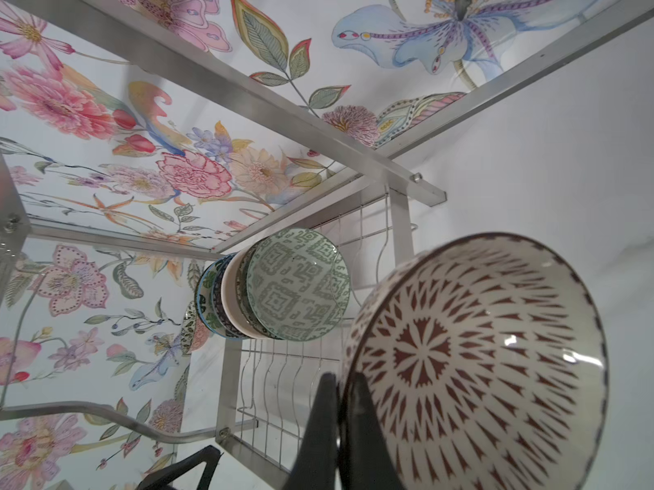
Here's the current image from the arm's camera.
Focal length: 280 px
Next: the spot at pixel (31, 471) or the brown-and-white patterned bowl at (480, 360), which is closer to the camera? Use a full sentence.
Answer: In the depth comparison of the spot at pixel (31, 471) and the brown-and-white patterned bowl at (480, 360), the closer one is the brown-and-white patterned bowl at (480, 360).
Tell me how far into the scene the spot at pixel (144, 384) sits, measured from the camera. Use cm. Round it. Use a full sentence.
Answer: Measured from the camera, the spot at pixel (144, 384) is 81 cm away.
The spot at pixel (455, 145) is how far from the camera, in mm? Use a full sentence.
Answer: The z-distance from the camera to the spot at pixel (455, 145) is 281 mm.
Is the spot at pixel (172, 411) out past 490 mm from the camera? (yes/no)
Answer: Yes
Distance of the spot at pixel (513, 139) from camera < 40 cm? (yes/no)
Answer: Yes
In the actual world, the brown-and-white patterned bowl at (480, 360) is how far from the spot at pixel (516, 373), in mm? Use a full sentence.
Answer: Taking depth into account, the brown-and-white patterned bowl at (480, 360) and the spot at pixel (516, 373) are 16 mm apart.
